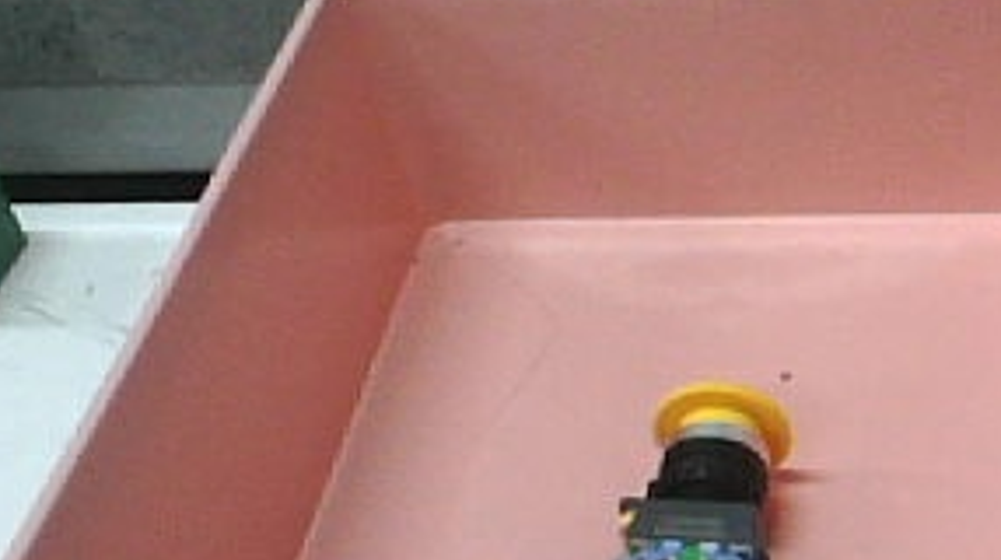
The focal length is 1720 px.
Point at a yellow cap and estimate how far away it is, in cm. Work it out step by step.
Location: (708, 400)
Edges: (661, 406), (788, 429)
Span in the image = √((788 - 661)² + (429 - 406)²) = 129 px
Actual span ≈ 3.6 cm
Depth = focal length × actual span / span in the image = 1720 × 3.6 / 129 = 48.0 cm
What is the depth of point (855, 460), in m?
0.494
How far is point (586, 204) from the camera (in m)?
0.581
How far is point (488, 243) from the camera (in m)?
0.580
